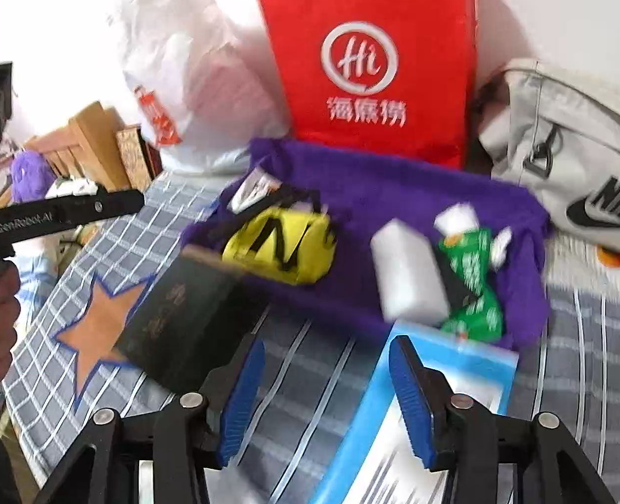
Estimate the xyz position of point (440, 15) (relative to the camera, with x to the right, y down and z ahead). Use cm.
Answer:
(11.6, -22.1, 20.1)

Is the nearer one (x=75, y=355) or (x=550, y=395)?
(x=550, y=395)

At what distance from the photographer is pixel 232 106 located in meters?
0.364

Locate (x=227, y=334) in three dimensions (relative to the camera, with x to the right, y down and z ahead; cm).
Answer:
(-6.9, 6.8, 24.2)

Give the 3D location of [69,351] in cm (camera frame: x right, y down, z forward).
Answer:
(-31.3, 12.3, 29.0)

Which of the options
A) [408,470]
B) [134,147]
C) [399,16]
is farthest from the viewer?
[134,147]

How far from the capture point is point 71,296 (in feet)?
1.137

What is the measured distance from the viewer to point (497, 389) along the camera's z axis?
0.469 ft

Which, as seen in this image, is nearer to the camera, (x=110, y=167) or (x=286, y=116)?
(x=286, y=116)

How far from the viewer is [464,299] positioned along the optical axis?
0.224 metres

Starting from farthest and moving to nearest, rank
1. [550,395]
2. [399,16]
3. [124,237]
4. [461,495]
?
[124,237] → [399,16] → [550,395] → [461,495]

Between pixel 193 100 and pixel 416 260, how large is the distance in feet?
1.035

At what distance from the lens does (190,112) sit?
33.6 centimetres

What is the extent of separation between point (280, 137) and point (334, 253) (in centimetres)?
21.6

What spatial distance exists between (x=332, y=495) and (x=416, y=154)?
1.119ft

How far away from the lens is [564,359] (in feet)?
0.594

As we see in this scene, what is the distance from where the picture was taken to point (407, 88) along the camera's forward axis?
278 mm

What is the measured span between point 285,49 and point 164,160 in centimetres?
30.3

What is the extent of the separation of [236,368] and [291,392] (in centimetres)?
16.2

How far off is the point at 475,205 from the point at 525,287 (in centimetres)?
12.1

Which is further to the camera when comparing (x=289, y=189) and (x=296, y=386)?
(x=289, y=189)

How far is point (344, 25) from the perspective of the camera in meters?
0.252

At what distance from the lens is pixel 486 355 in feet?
0.520
